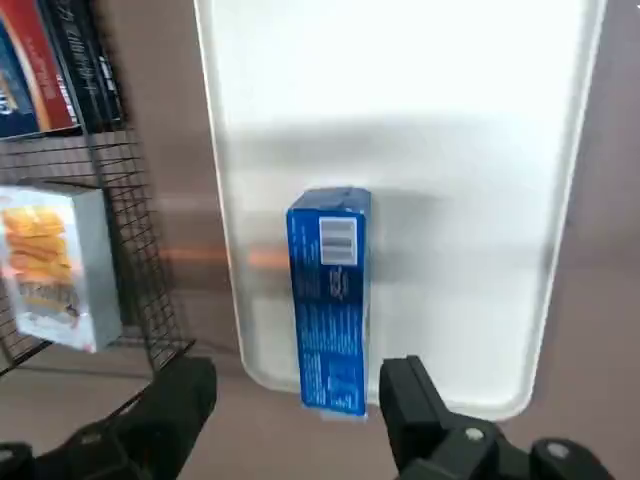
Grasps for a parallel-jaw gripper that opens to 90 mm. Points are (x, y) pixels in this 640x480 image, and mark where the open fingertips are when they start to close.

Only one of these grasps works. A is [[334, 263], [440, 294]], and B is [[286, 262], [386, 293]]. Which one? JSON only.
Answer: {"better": "B", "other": "finger_hits_object"}

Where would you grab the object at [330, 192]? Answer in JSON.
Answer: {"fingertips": [[286, 297], [389, 306]]}

